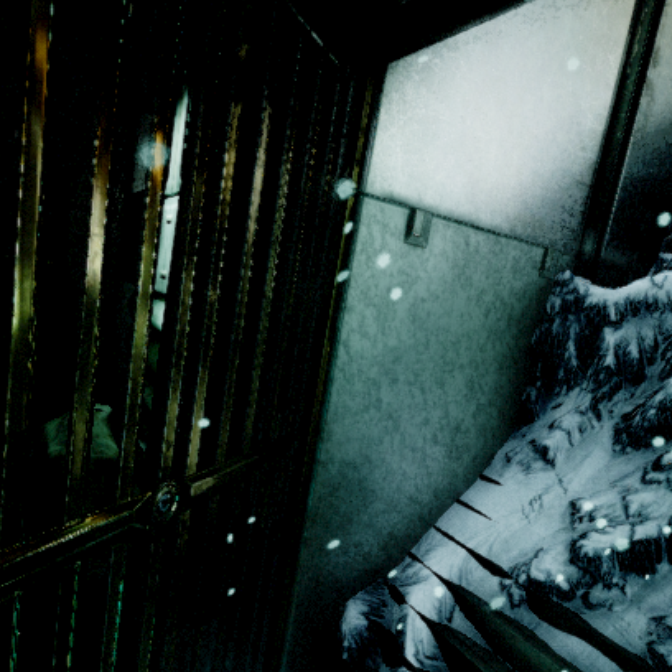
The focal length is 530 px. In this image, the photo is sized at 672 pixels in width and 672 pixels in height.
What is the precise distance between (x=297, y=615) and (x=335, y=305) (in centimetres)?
157

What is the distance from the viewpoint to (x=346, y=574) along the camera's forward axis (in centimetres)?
267

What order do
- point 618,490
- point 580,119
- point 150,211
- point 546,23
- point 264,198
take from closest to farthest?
point 150,211
point 264,198
point 618,490
point 546,23
point 580,119

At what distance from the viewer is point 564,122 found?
2967 millimetres

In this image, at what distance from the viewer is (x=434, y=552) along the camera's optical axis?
282 centimetres

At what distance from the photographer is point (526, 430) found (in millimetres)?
3092

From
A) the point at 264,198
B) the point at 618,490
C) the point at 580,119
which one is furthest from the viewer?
the point at 580,119

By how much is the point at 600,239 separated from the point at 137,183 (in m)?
3.80

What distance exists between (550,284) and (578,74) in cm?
109

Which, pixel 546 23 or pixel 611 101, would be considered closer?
pixel 546 23

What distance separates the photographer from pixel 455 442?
2944mm

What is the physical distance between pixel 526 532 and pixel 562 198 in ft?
6.05

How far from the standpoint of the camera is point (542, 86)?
9.31 ft

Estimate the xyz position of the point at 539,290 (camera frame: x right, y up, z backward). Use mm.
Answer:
(1168, 246, -3101)

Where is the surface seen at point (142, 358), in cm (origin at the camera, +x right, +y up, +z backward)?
(-47, -6, -127)

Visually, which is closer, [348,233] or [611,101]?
[348,233]

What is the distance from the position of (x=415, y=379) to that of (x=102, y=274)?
186cm

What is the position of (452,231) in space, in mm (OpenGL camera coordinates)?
(569, 502, -2673)

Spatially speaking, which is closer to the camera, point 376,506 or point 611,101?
point 376,506

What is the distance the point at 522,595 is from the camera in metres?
2.42

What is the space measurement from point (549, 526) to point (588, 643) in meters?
0.57

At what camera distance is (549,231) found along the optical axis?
3056 mm

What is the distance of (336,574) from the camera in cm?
264
